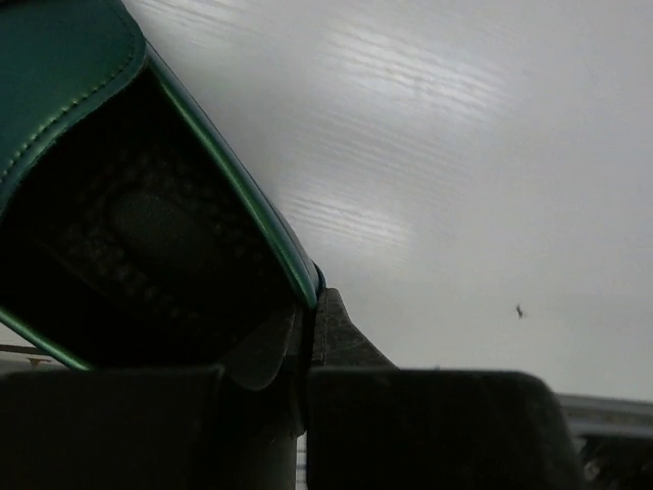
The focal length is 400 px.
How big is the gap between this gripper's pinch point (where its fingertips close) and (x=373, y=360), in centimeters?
7.1

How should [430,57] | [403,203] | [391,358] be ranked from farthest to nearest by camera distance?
[391,358] → [403,203] → [430,57]

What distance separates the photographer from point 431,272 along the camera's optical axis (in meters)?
0.25

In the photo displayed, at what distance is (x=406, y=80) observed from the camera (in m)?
0.20

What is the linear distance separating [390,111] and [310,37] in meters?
0.05

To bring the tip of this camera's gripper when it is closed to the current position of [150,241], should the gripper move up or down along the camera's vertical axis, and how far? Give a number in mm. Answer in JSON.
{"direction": "up", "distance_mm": 20}

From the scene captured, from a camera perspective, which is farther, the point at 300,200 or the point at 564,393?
the point at 564,393

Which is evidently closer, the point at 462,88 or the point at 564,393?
the point at 462,88

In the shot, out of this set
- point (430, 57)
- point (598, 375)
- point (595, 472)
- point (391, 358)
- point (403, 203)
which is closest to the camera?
point (430, 57)

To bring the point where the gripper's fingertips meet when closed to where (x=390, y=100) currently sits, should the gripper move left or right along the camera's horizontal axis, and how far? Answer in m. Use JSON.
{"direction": "right", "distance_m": 0.037}

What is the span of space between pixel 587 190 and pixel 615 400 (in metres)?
0.23

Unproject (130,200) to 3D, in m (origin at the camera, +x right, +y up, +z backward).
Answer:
(-0.080, 0.020, -0.159)

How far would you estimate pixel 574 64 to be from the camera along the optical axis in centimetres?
21.8

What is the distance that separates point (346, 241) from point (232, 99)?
3.78 inches

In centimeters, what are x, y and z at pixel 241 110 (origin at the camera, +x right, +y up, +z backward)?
(-4.1, 6.5, -18.6)

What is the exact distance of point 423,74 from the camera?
0.20 m

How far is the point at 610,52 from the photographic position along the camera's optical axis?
0.721 feet

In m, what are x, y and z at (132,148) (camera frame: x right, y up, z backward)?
(-0.076, 0.039, -0.153)

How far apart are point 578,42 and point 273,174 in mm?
178

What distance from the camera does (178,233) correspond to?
0.16 metres

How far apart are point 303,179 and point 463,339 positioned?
0.552ft

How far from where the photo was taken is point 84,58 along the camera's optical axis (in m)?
0.11

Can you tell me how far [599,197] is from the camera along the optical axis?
26.1 centimetres

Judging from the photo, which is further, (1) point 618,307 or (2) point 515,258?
(1) point 618,307

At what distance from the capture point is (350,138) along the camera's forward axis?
0.670 ft

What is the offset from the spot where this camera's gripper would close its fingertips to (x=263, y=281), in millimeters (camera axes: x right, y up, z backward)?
(-21, 4, -16)

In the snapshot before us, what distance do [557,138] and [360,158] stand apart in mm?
123
